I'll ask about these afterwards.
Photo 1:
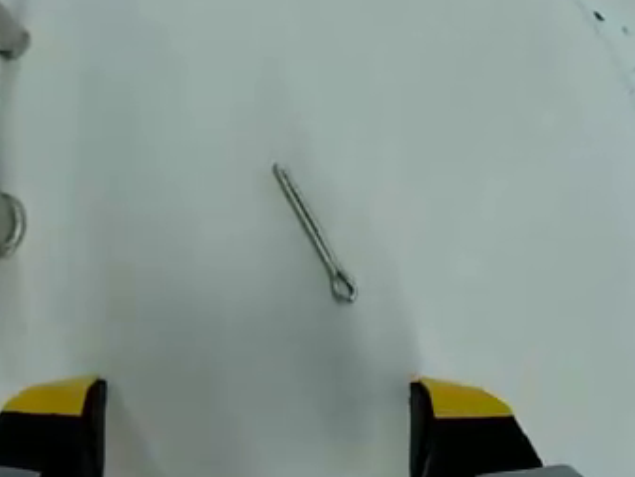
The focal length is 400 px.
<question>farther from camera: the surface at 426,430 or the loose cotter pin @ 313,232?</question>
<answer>The loose cotter pin @ 313,232</answer>
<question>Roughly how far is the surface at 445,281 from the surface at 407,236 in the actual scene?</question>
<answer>2.2 cm</answer>
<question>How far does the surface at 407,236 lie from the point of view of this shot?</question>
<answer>14.3 cm</answer>
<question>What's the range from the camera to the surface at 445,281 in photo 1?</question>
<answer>14.2 cm</answer>
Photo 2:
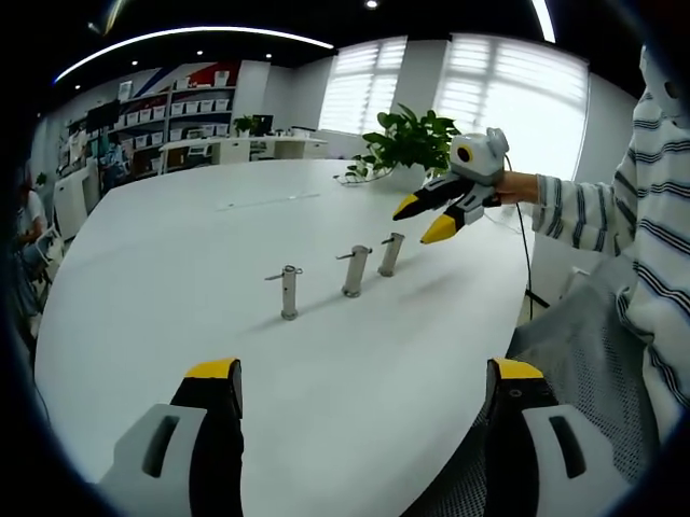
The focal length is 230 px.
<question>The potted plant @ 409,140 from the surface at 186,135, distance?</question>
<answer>482.2 cm</answer>
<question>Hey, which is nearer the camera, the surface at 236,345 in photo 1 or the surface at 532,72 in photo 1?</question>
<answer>The surface at 236,345 in photo 1</answer>
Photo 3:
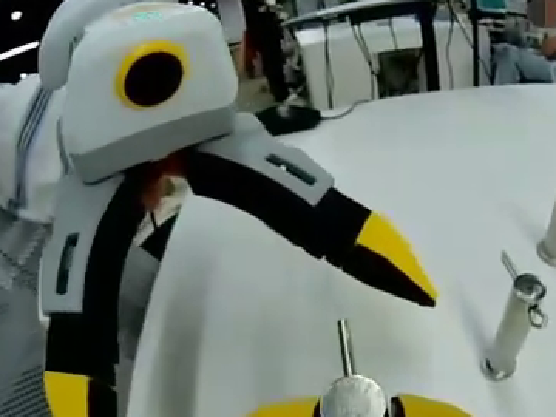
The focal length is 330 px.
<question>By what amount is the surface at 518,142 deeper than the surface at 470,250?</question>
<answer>9.8 cm</answer>
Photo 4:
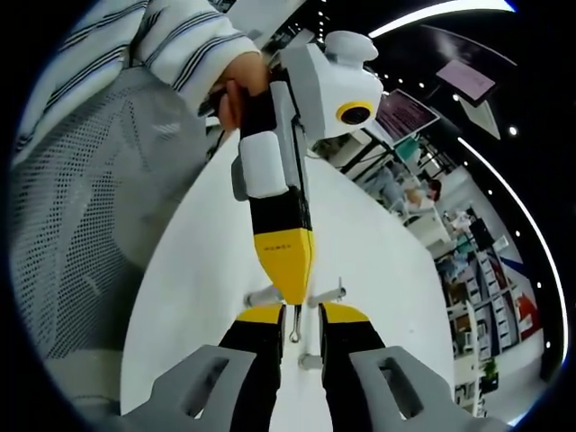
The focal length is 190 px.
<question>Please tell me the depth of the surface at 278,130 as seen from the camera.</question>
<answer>8.8 cm</answer>
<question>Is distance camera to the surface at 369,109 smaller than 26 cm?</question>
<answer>Yes</answer>
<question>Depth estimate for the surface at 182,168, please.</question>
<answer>22.4 cm</answer>
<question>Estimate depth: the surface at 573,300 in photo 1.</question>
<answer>15.1 cm</answer>
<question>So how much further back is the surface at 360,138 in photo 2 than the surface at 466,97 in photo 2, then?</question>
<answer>127.0 cm</answer>
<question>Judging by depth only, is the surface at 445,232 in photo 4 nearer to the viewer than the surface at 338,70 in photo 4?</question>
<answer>No</answer>
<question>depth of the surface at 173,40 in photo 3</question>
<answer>10.0 cm</answer>
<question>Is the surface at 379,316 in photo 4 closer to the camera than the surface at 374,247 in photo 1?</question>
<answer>No</answer>
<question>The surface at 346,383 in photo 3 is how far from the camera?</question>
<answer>8.6 cm</answer>
